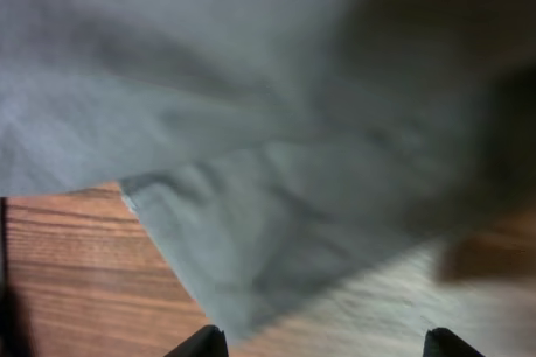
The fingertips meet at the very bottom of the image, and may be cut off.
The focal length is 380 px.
distance camera to the cloth at (318, 132) (mm): 106
jaw alignment to the cloth at (318, 132) (mm; use signs: + is right and up): (-2, +46)
